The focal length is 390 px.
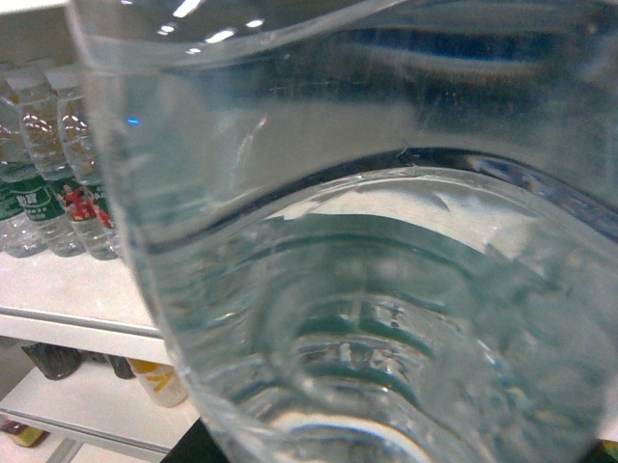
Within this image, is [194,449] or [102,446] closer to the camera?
[194,449]

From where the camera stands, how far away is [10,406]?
0.675 metres

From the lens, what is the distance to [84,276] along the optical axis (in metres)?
0.464

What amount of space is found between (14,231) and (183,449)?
22.19 inches

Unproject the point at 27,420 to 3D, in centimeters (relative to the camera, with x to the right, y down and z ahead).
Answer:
(-50.1, 31.2, 65.8)

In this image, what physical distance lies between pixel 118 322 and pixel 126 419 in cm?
33.1

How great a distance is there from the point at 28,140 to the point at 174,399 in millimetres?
438

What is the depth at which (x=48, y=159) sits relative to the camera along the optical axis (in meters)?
0.408

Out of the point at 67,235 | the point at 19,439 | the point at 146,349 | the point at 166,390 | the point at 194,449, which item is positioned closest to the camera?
the point at 194,449

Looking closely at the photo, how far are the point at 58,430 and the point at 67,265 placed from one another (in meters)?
0.348

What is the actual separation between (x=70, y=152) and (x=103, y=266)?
6.15 inches

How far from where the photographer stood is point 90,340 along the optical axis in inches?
15.61

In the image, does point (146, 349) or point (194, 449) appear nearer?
point (194, 449)

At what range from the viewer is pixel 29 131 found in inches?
15.66

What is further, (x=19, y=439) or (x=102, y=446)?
(x=19, y=439)

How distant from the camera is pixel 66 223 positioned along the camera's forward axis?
48.1 cm

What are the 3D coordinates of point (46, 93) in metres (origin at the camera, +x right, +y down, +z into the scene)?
(-0.281, -0.150, 0.395)

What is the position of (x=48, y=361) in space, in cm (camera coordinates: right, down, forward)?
(-49.3, 22.4, 69.8)

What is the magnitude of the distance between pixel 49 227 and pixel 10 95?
6.16 inches

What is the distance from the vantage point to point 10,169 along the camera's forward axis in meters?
0.433

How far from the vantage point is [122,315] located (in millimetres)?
399

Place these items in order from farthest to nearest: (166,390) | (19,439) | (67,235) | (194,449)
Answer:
(19,439), (166,390), (67,235), (194,449)

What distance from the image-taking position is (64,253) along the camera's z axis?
0.500m
